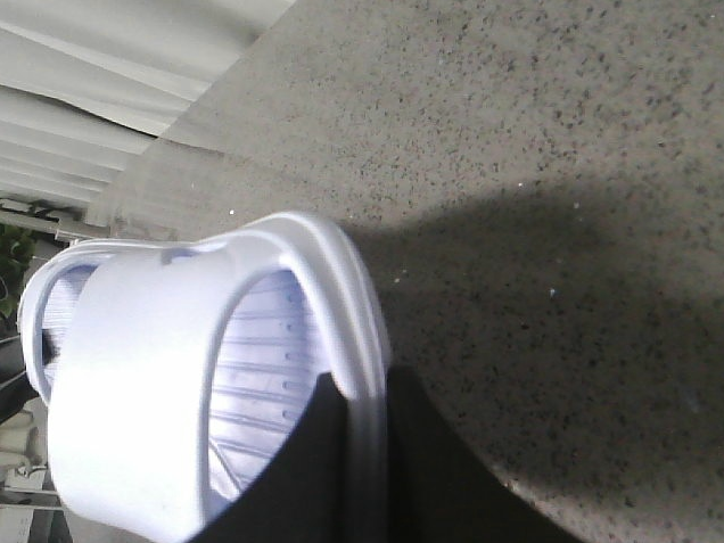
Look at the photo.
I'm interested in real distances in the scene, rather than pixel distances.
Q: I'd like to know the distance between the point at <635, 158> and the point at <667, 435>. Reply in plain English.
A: My estimate is 3.5 in.
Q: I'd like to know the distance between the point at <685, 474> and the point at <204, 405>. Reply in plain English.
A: My estimate is 5.1 in.
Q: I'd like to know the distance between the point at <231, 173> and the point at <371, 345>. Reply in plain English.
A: My estimate is 18.7 in.
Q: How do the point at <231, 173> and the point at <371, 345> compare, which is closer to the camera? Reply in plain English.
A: Looks like the point at <371, 345>.
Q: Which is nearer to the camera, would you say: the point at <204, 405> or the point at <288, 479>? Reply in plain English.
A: The point at <288, 479> is closer.
